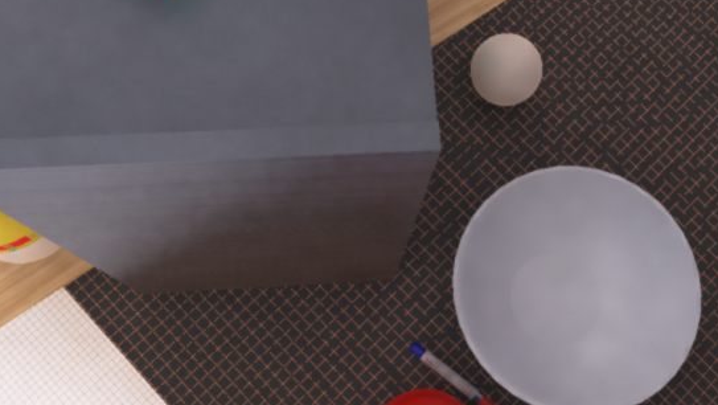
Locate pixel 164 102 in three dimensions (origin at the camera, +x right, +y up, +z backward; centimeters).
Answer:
(-7.5, 3.9, -31.9)

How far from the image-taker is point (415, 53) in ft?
1.070

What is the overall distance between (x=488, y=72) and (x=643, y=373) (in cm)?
25.1

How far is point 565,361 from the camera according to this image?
0.606 metres

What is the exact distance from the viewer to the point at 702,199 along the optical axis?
647 mm

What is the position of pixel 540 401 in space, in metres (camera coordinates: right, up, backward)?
(0.124, -0.137, -0.550)

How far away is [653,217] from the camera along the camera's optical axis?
58.8 cm

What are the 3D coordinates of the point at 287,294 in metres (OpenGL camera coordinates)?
(-0.054, -0.070, -0.623)

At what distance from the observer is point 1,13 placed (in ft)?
1.073

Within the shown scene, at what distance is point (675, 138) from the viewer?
0.660 metres

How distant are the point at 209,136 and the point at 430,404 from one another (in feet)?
0.984

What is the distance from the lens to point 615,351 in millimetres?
601

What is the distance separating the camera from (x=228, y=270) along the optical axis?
0.545 m

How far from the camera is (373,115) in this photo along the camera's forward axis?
0.319 metres
